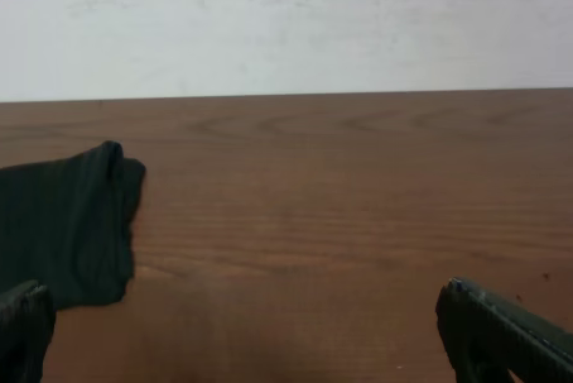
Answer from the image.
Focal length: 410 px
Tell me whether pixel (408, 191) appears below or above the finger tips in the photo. above
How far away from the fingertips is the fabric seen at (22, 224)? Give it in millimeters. 299 mm
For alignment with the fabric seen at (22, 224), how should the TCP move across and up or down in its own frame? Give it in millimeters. left by 183 mm, down by 123 mm
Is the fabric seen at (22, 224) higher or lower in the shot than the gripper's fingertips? higher
